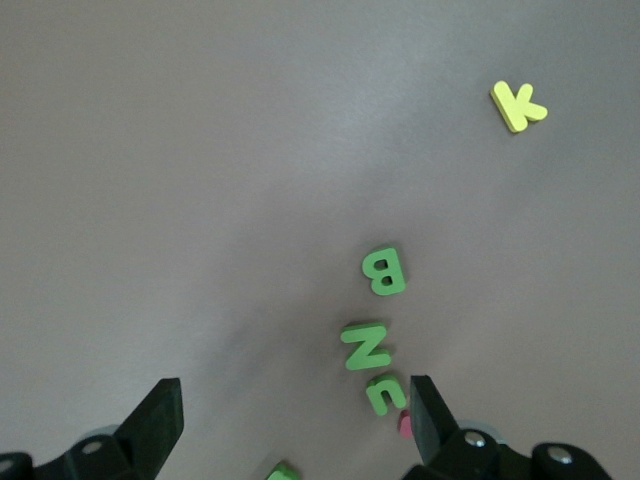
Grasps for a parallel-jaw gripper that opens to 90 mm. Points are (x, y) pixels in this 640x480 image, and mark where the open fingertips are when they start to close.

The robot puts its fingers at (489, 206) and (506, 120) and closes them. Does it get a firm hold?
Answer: No

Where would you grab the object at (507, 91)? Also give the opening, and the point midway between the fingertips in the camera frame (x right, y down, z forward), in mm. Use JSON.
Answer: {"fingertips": [[484, 122], [546, 84]], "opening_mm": 44, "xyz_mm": [123, -88, 246]}

